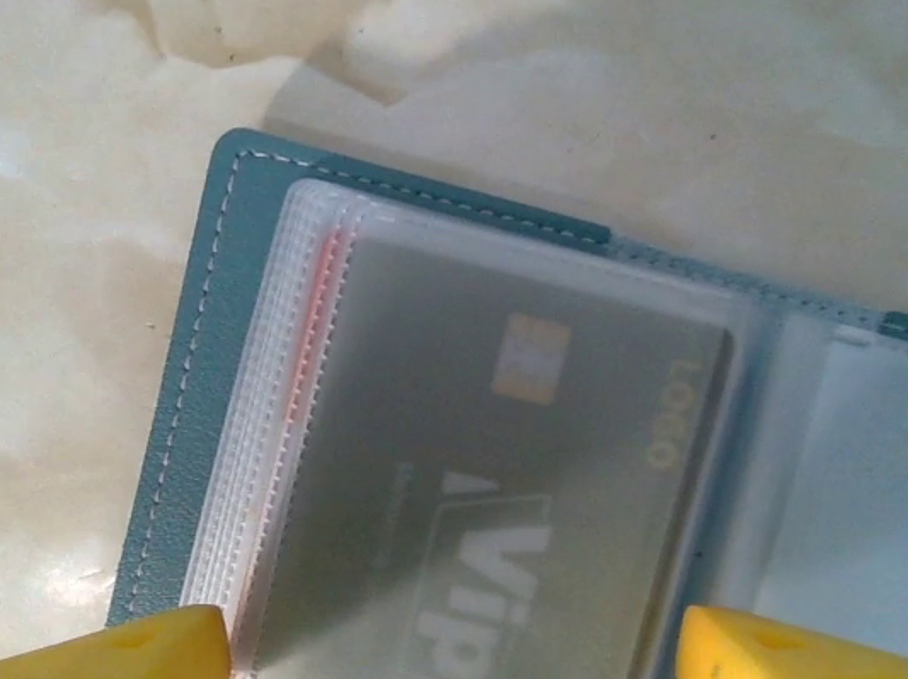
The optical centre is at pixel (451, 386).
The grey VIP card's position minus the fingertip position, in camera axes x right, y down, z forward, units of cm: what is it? (0.6, -2.6, -0.1)
